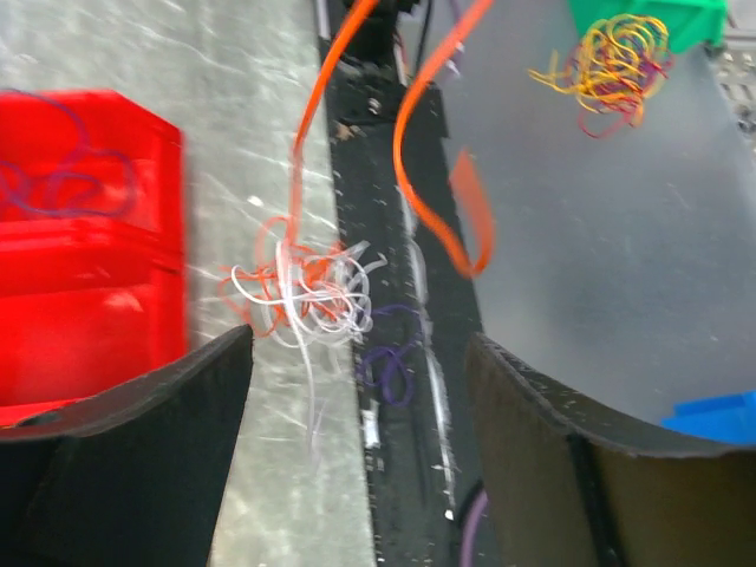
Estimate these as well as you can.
How far does the hand have to reach forward to get level with the red bin at (x=83, y=236)?
That'd be 13.8 centimeters.
Relative to my gripper, is the red bin at (x=83, y=236) on the left or the right?
Left, no doubt.
